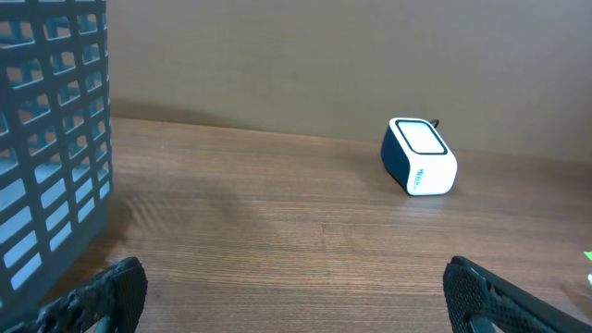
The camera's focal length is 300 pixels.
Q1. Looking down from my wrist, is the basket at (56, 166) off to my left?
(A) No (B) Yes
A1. B

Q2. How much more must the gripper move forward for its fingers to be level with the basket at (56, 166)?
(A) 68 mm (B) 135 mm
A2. B

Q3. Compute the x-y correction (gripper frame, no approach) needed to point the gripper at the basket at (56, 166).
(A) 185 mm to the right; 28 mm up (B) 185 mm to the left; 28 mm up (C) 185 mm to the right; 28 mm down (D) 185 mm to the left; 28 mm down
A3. D

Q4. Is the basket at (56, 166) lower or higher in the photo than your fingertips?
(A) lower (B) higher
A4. B

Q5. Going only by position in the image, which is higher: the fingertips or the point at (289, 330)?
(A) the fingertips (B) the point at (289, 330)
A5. A

